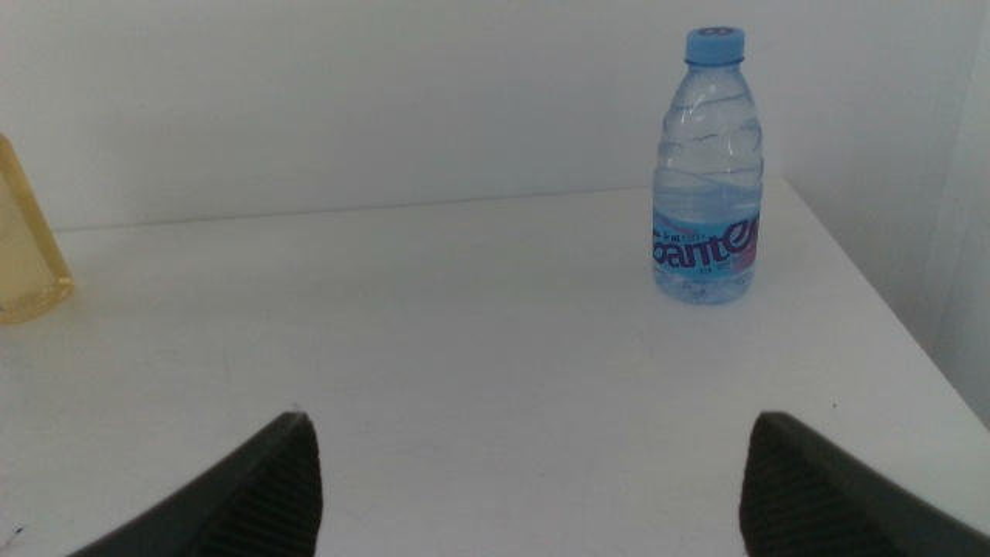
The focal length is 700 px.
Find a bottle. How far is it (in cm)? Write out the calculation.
Location: (709, 152)
Opposite edges: (658, 164), (761, 164)
Size in pixels = 761 - 658 = 103 px
True size: about 5.9 cm
Distance from the camera = focal length * true size / size in pixels = 700 * 5.9 / 103 = 40.1 cm
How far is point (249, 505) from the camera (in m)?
0.088
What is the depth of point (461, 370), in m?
0.421
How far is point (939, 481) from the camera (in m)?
0.315
